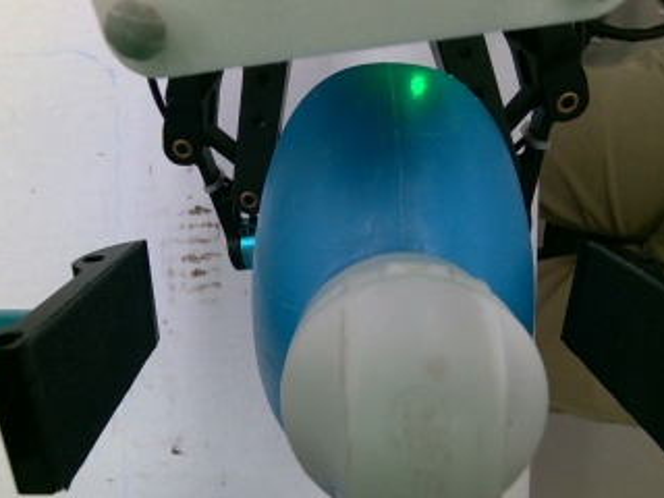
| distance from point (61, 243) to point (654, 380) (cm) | 36 |
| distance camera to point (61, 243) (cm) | 33 |
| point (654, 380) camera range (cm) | 8 |
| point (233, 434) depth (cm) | 33 |
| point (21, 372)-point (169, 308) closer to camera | point (21, 372) |
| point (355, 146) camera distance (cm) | 8 |
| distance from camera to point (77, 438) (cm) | 7 |
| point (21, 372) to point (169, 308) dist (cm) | 28 |
